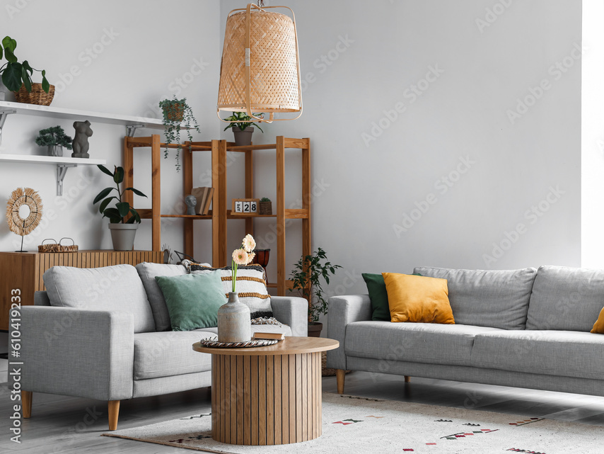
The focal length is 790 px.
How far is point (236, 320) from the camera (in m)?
3.656
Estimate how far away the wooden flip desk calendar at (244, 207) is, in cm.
635.5
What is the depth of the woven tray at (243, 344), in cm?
363.7
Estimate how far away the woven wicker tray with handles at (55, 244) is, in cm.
527.3
